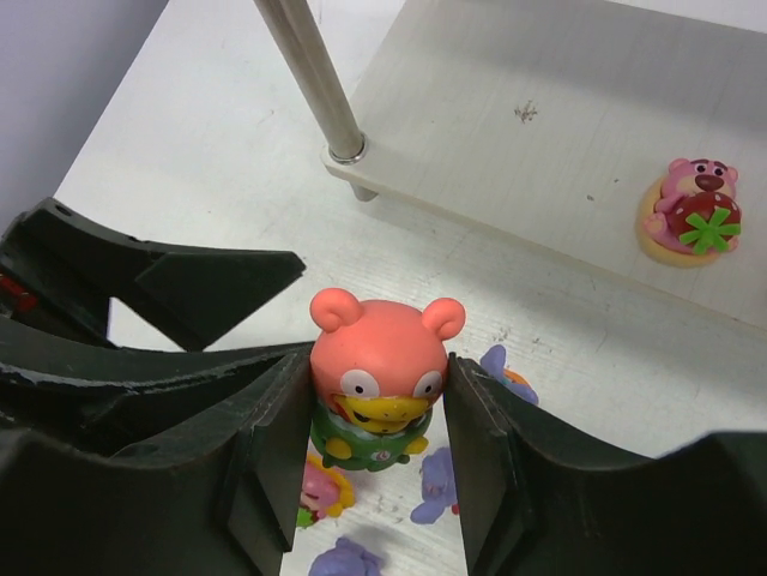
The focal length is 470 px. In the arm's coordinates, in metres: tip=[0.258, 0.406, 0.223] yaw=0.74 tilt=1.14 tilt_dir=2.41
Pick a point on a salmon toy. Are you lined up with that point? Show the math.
Salmon toy: at (379, 354)
Where the gripper would land if lowered vertically: (371, 346)
Offset right in the picture ≈ 0.007 m
Offset up in the picture ≈ -0.005 m
Picture right, in the arm's axes = (cos(yaw), sin(yaw)) = (cos(0.74), sin(0.74)) = (0.738, 0.674)
Picture up, in the arm's axes = (-sin(yaw), cos(yaw)) = (-0.674, 0.738)
Move = offset right × picture right + offset up × picture up = 0.007 × (0.738, 0.674) + (-0.005) × (-0.674, 0.738) = (0.009, 0.001) m
Target = tip + move = (0.258, 0.406) + (0.009, 0.001) = (0.267, 0.407) m
Length of the move = √(0.009² + 0.001²) = 0.009 m
Lined up (within 0.02 m)? 0.009 < 0.02, so yes
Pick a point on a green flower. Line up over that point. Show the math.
Green flower: at (710, 233)
Where the gripper would land if lowered vertically: (371, 346)
Offset right in the picture ≈ 0.150 m
Offset up in the picture ≈ 0.065 m
Picture right, in the arm's axes = (cos(yaw), sin(yaw)) = (cos(0.74), sin(0.74)) = (0.738, 0.674)
Picture up, in the arm's axes = (-sin(yaw), cos(yaw)) = (-0.674, 0.738)
Move = offset right × picture right + offset up × picture up = 0.150 × (0.738, 0.674) + 0.065 × (-0.674, 0.738) = (0.067, 0.149) m
Target = tip + move = (0.258, 0.406) + (0.067, 0.149) = (0.325, 0.555) m
Length of the move = √(0.067² + 0.149²) = 0.163 m
Lined up before the move (within 0.02 m)? 0.163 ≥ 0.02, so no
